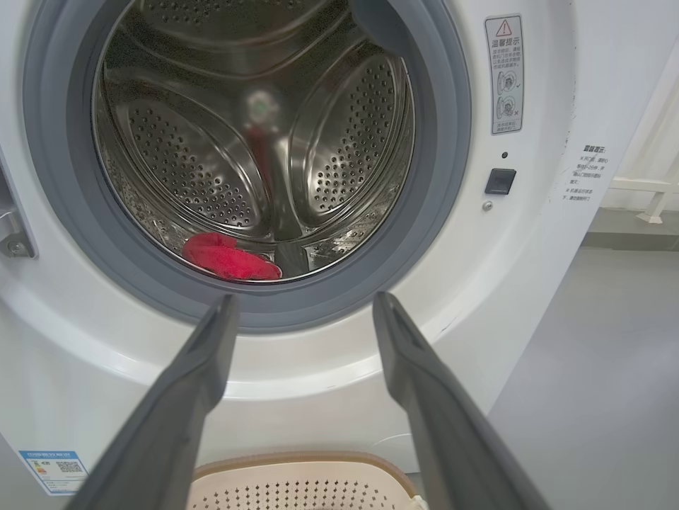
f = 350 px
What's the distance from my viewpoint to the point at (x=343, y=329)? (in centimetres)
37.1 cm
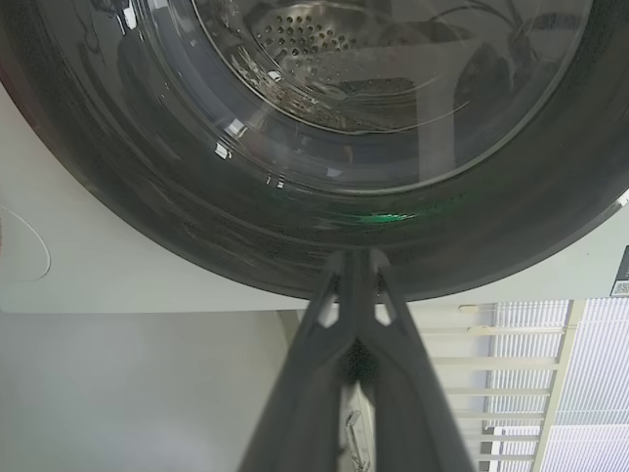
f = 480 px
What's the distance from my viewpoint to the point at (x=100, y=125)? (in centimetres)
35.2 cm
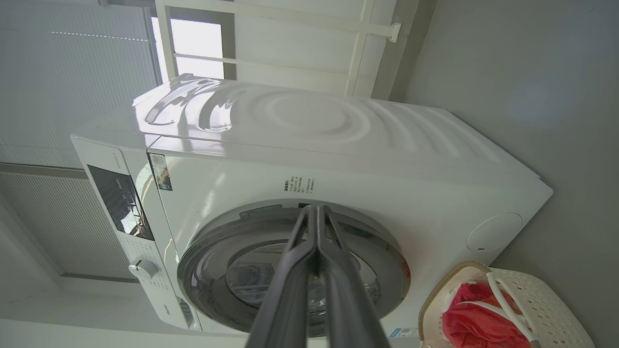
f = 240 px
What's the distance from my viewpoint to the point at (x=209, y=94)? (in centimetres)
60.2 cm
